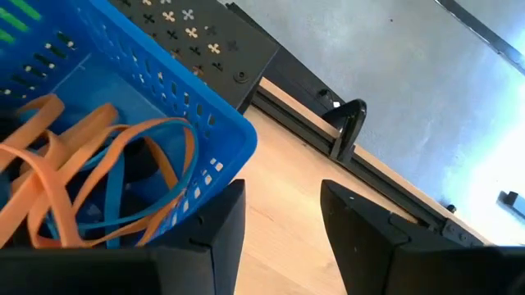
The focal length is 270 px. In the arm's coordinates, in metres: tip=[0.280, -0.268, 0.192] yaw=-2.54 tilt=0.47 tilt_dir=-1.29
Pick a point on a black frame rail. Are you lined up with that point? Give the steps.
Black frame rail: at (364, 170)
Going straight down, the gripper lands at: (242, 177)
Gap right in the image ≈ 0.149 m
Gap up in the image ≈ 0.009 m
Image right, in the arm's axes = (cos(yaw), sin(yaw)) = (cos(-2.54), sin(-2.54)) = (-0.824, -0.566)
Image up, in the arm's axes = (-sin(yaw), cos(yaw)) = (0.566, -0.824)
Move = gap right * image right + gap up * image up = 0.149 * (-0.824, -0.566) + 0.009 * (0.566, -0.824) = (-0.118, -0.092) m
New position = tip + move = (0.280, -0.268) + (-0.118, -0.092) = (0.162, -0.360) m
Length of the move = sqrt((-0.118)^2 + (-0.092)^2) = 0.150 m
Lined up (within 0.02 m)? 0.150 >= 0.02, so no
